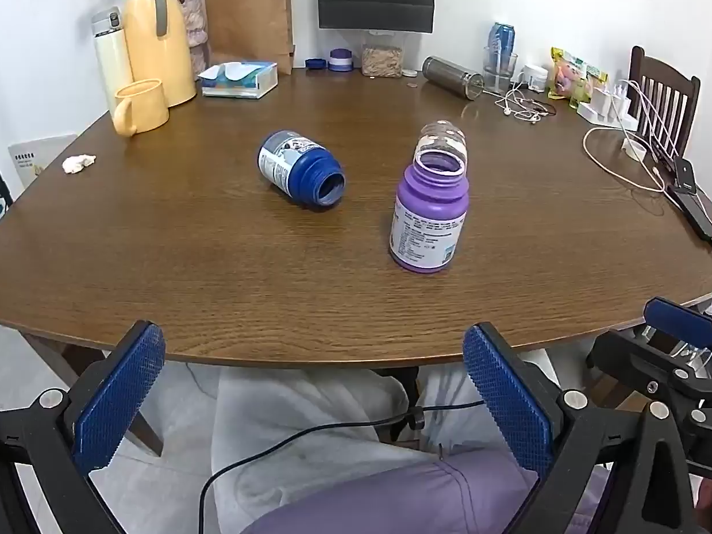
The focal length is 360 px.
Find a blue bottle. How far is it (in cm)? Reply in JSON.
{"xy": [293, 162], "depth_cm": 35.5}
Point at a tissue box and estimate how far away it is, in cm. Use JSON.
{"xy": [230, 79], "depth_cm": 61.9}
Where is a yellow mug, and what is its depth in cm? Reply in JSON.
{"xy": [141, 110], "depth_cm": 54.9}
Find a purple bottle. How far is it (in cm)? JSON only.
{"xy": [431, 201], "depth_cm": 26.5}
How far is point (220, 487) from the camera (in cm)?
27.5
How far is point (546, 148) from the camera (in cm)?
51.4
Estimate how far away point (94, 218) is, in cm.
38.2
